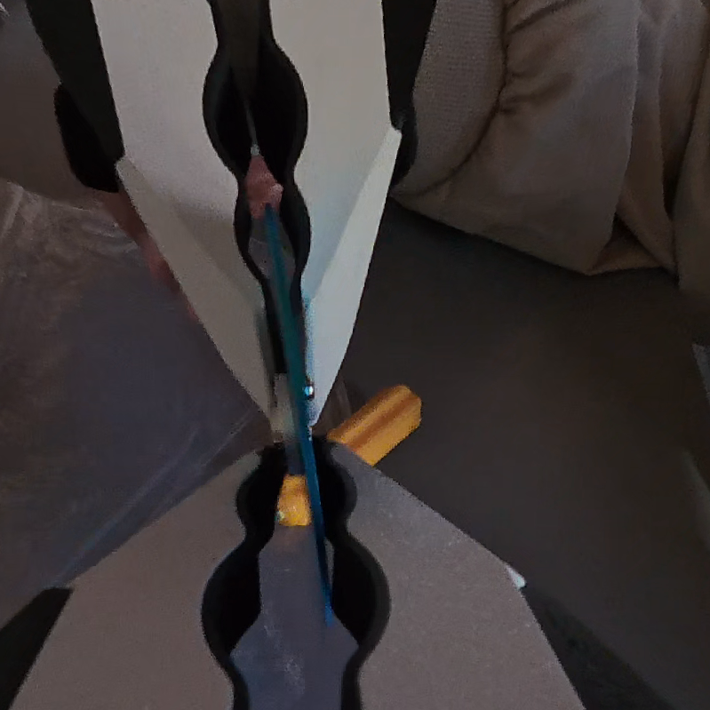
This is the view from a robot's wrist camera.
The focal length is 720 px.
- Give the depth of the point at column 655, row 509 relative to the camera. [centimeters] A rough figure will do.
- about 29 centimeters
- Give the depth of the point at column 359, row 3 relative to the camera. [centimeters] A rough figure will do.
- about 18 centimeters
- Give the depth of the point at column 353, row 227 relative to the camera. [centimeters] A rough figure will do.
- about 16 centimeters
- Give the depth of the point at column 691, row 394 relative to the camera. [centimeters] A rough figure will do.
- about 35 centimeters
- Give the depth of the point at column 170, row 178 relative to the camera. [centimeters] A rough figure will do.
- about 16 centimeters
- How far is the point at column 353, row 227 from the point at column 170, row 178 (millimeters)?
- about 39 millimeters
